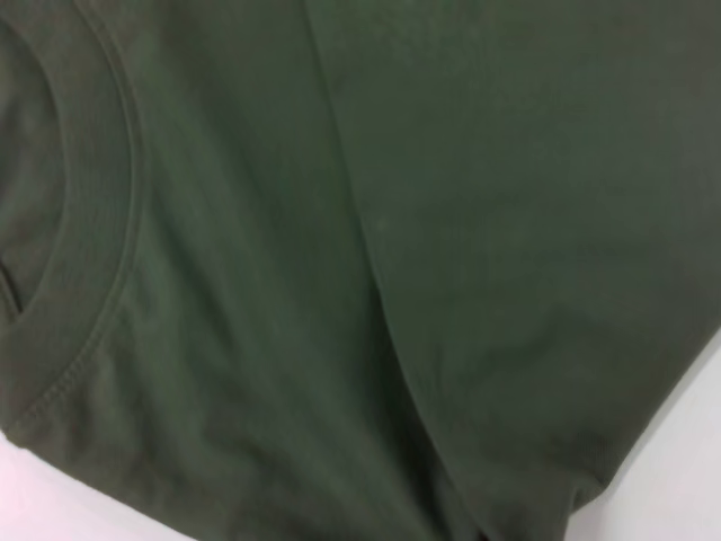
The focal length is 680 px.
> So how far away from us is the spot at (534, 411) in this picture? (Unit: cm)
20 cm
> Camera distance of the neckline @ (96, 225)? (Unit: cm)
22 cm
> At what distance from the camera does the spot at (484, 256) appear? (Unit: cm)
21 cm
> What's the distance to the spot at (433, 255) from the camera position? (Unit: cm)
21 cm
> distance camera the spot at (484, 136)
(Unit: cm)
21 cm
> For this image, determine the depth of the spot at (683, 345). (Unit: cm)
20 cm
